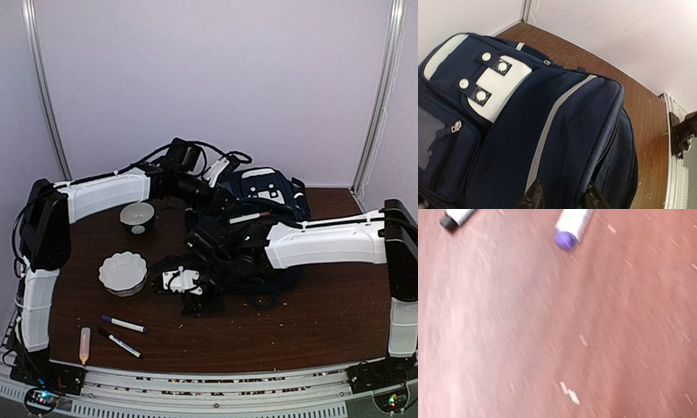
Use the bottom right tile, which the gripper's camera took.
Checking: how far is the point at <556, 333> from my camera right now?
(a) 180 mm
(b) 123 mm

a

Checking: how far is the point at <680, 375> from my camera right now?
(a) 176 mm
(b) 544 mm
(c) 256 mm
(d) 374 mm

a

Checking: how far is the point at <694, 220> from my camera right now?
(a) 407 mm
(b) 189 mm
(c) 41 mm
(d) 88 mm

b

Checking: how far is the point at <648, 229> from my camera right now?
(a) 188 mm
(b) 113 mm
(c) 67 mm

a

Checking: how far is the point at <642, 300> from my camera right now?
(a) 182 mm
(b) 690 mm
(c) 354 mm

a

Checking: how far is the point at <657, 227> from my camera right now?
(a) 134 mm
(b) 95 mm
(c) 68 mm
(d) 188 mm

d

